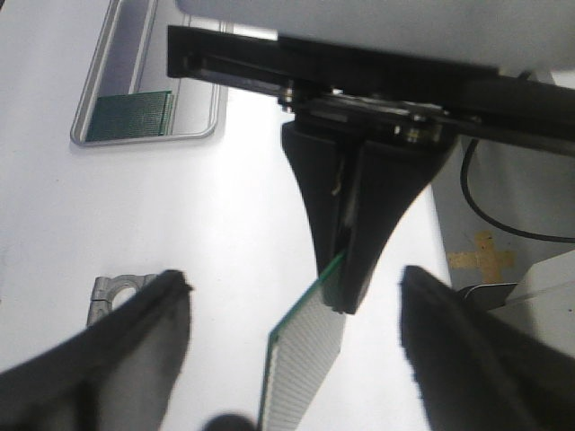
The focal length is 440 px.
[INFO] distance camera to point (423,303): 10 centimetres.
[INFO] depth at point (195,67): 15 centimetres.
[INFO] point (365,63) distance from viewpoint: 12 centimetres.
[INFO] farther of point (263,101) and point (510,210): Point (510,210).
